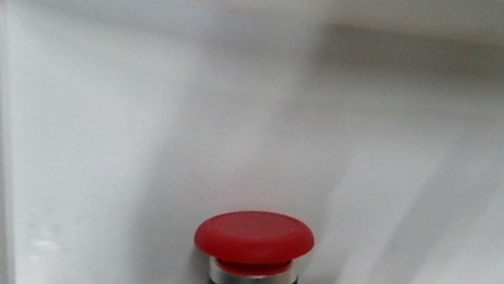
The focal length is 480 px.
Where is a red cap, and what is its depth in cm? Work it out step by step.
Position in the image: (252, 242)
Opposite edges: (196, 242), (314, 242)
Size in pixels = 314 − 196 = 118 px
Physical size ≈ 3.8 cm
Depth = focal length × physical size ÷ size in pixels = 480 × 3.8 ÷ 118 = 15.5 cm
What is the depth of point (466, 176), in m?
0.182
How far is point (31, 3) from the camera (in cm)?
14.1
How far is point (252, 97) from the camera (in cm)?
16.5
